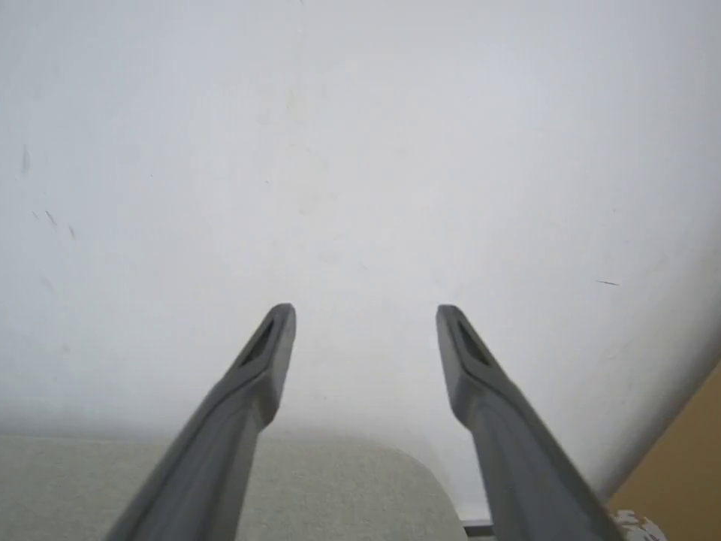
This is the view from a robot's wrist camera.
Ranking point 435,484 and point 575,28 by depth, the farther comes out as point 435,484.
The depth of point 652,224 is 47.6 centimetres.
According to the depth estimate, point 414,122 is 38.8 centimetres from the camera.
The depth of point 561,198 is 44.3 centimetres.
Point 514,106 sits 39.3 centimetres from the camera.
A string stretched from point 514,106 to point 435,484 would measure 43.9 centimetres.
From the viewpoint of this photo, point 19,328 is 41.7 centimetres away.
